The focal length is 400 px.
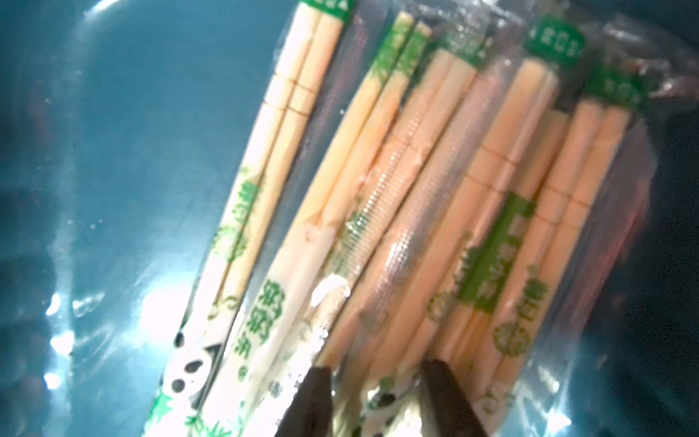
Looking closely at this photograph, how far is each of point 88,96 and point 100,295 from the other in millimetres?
46

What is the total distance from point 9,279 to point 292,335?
6.7 centimetres

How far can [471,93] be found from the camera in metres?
0.079

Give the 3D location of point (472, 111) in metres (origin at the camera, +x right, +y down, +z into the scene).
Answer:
(0.026, -0.021, 0.079)

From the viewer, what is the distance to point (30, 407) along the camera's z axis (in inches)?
4.54

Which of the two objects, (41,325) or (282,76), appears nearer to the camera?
(282,76)

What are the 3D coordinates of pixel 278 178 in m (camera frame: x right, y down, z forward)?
(-0.015, -0.009, 0.087)

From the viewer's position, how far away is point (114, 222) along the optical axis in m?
0.100

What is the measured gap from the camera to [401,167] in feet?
0.272

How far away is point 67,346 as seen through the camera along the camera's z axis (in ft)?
0.366

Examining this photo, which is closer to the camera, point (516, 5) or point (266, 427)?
point (516, 5)

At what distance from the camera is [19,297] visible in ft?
0.341

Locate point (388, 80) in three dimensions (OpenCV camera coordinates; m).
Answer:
(0.008, -0.027, 0.079)

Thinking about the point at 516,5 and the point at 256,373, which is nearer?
the point at 516,5

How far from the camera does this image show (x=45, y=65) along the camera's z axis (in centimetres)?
8.5

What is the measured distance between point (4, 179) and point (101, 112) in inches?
0.93

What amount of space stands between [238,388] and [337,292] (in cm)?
3.2

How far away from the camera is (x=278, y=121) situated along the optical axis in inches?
3.30

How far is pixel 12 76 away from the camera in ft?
0.272

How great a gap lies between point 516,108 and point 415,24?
0.026 metres

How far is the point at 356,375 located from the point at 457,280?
2.9 centimetres
